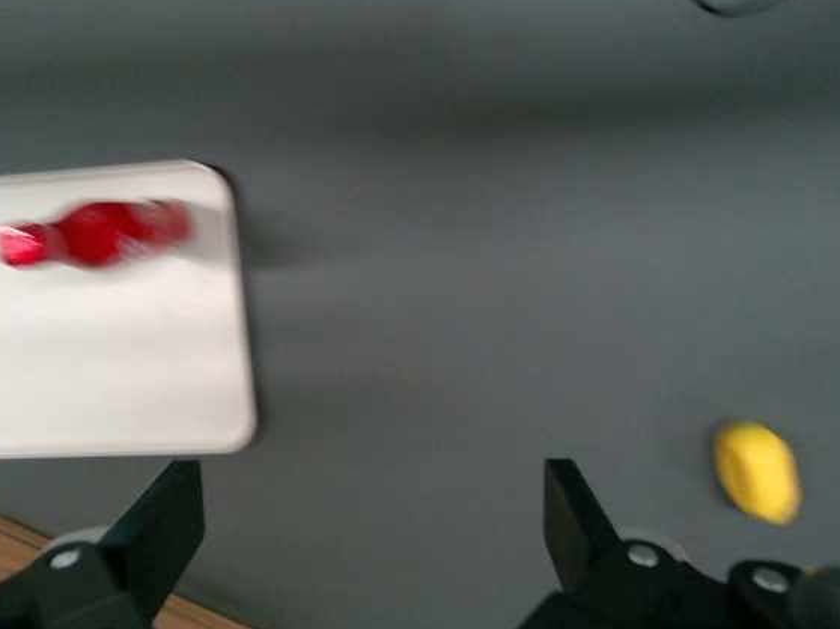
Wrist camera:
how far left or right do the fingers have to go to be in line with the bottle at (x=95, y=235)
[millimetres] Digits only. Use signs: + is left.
+192
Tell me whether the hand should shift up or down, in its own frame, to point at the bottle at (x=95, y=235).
up
